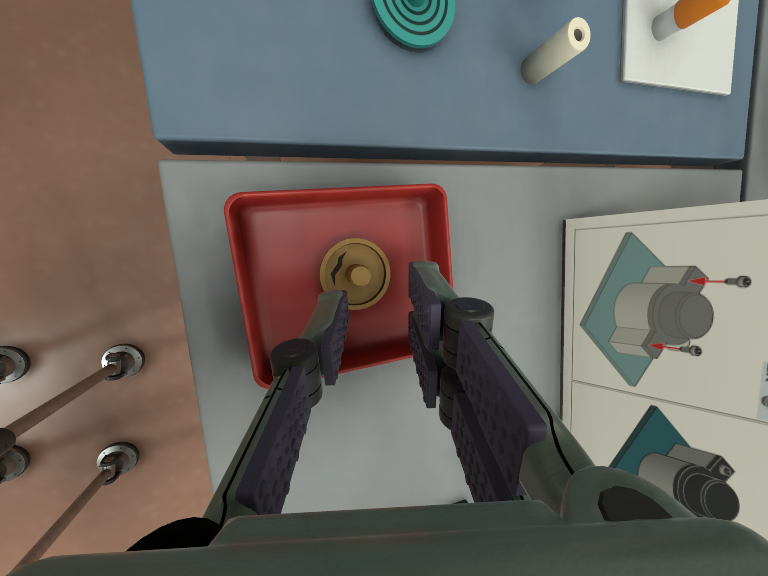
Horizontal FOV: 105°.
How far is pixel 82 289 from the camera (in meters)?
0.798

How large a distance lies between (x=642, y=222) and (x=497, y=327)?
12.9 centimetres

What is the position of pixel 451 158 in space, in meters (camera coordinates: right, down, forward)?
(0.055, -0.106, 0.240)

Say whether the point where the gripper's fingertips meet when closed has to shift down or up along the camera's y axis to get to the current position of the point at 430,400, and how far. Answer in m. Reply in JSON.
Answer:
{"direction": "down", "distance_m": 0.027}

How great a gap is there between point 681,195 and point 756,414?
0.212 m

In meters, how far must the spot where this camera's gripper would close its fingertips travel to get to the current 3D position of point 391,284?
0.082

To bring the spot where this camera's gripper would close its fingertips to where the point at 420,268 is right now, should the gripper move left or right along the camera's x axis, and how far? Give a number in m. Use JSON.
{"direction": "right", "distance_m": 0.018}

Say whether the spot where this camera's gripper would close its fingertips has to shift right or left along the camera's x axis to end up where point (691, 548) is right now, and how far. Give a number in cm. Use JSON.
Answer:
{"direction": "right", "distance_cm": 3.4}

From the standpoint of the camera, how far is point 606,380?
0.246 metres

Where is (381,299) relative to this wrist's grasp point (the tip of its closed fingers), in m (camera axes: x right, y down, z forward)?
(0.000, -0.007, 0.079)

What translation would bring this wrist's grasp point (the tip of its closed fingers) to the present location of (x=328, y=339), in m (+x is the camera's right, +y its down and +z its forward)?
(-0.017, 0.002, -0.029)

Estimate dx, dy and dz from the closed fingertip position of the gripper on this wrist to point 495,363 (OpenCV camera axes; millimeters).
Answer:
(27, 2, -64)

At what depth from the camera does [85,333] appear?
811 mm

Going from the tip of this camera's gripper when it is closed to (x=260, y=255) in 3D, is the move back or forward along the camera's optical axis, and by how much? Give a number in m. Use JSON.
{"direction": "forward", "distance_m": 0.052}

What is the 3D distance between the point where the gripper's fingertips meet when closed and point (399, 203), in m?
0.106

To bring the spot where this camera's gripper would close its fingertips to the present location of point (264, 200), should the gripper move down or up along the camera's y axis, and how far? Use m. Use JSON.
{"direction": "up", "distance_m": 0.065}

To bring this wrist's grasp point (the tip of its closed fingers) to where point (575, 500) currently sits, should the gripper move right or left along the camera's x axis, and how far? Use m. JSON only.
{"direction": "right", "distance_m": 0.027}

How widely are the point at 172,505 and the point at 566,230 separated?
1298 mm

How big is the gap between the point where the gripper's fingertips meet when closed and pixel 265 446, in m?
0.074

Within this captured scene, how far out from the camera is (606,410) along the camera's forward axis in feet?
0.816
